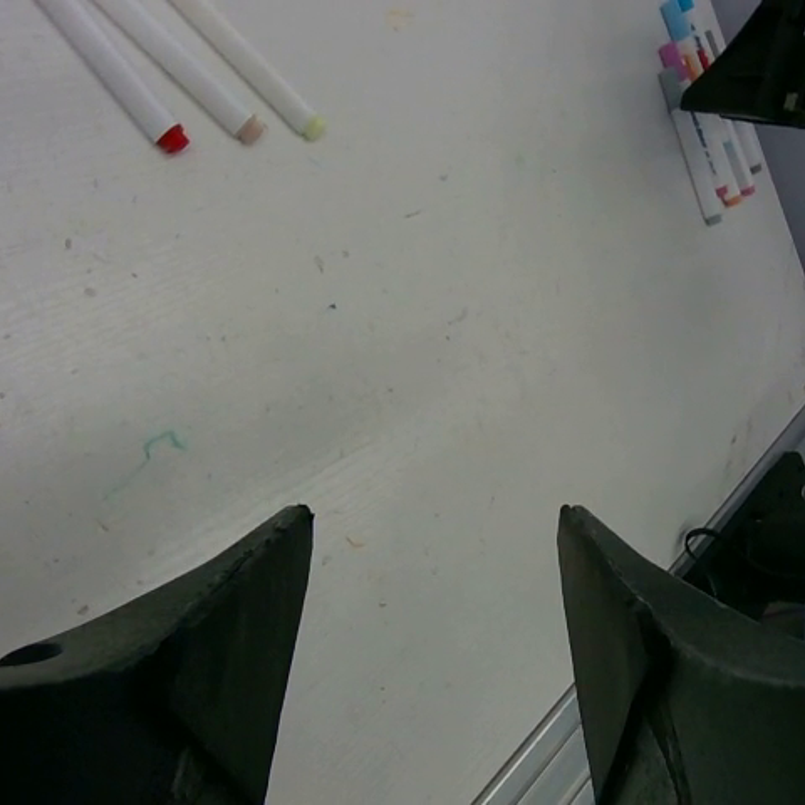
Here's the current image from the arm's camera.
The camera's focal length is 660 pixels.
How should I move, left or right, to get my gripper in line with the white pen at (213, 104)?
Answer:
left
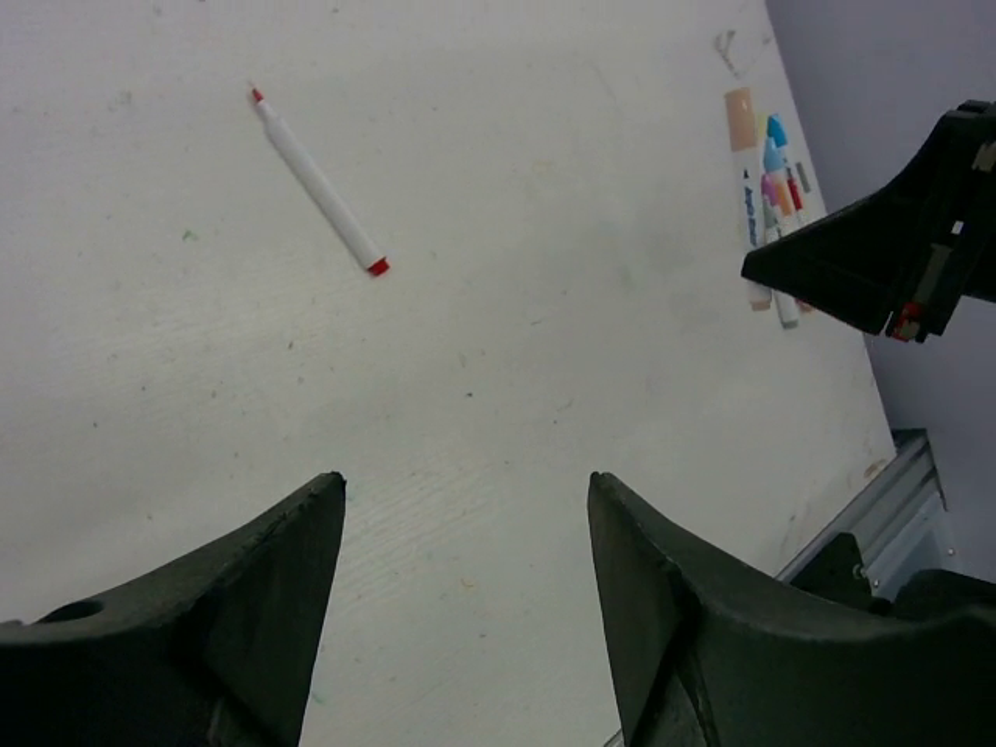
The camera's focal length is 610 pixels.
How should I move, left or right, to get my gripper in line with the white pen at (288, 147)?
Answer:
left
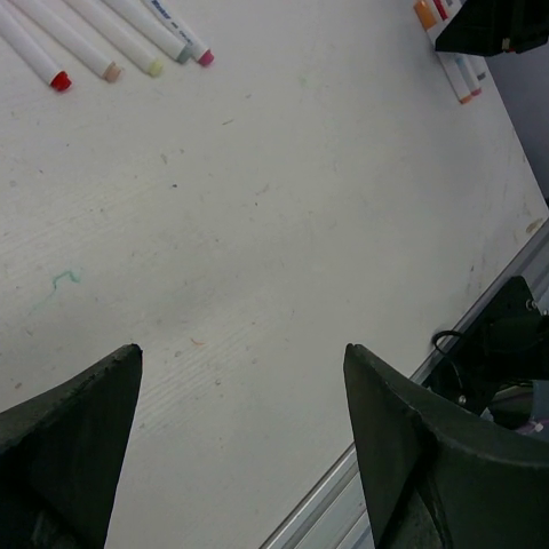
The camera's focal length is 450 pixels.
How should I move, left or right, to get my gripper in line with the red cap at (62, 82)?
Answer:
left
